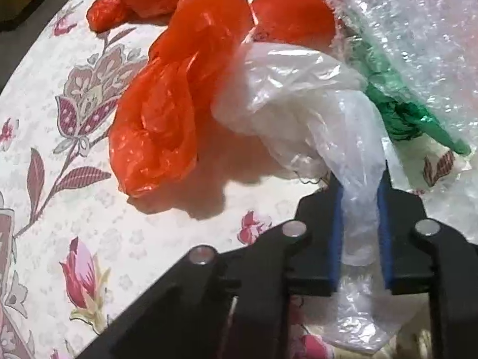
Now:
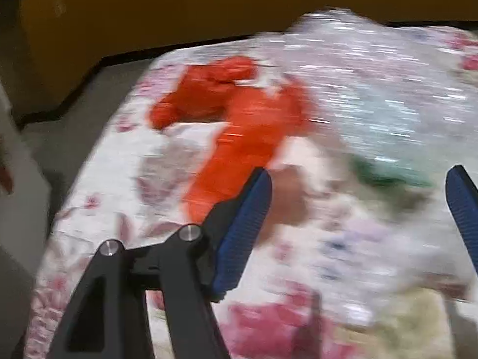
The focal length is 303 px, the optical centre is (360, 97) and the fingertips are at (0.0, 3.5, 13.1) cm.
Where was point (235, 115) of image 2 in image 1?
[185, 7]
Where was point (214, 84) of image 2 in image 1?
out of view
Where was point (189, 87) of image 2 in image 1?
out of view
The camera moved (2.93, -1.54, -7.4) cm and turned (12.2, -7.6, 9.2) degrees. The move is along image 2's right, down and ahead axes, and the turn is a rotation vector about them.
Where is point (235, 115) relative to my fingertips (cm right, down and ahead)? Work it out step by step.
Same point in image 1: (185, 7)
Lens distortion: too large to triangulate
Estimated depth ≈ 19.7 cm
Right of the camera ≈ -8.6 cm
Down from the camera ≈ 1.2 cm
Offset = (right, down, depth) - fingertips = (-8.6, 1.2, 19.7) - (0.0, 3.5, 13.1) = (-8.6, -2.3, 6.6) cm
Between the fingers? no
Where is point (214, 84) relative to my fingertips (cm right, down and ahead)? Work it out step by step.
Same point in image 1: out of view, so can't triangulate
Estimated depth ≈ 30.1 cm
Right of the camera ≈ -15.8 cm
Down from the camera ≈ -1.4 cm
Offset = (right, down, depth) - fingertips = (-15.8, -1.4, 30.1) - (0.0, 3.5, 13.1) = (-15.8, -4.9, 17.0) cm
Between the fingers? no
